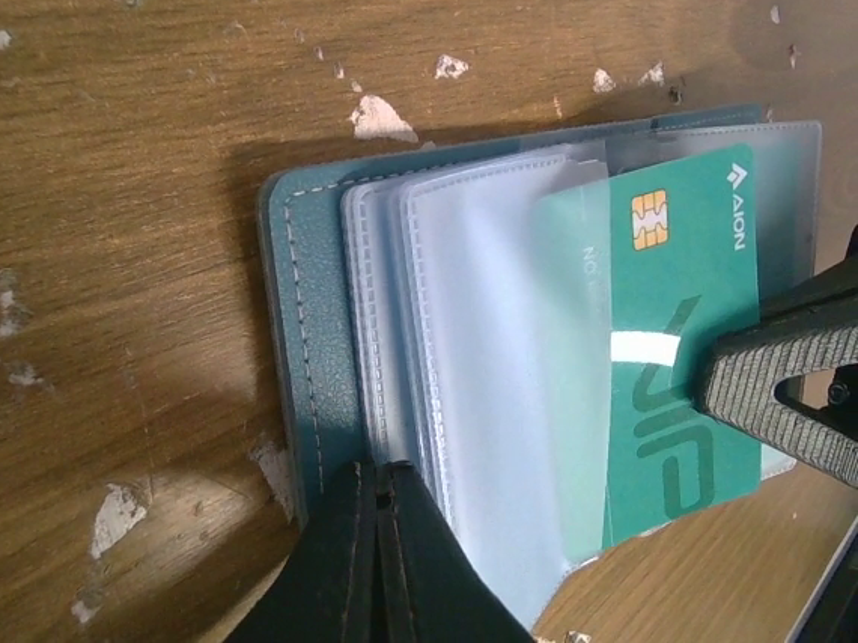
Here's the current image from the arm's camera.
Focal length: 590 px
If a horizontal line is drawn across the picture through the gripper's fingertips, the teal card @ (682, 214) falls above it.
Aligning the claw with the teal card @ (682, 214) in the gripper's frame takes 6cm right and 3cm up.
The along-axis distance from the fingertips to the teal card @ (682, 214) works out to 4cm.
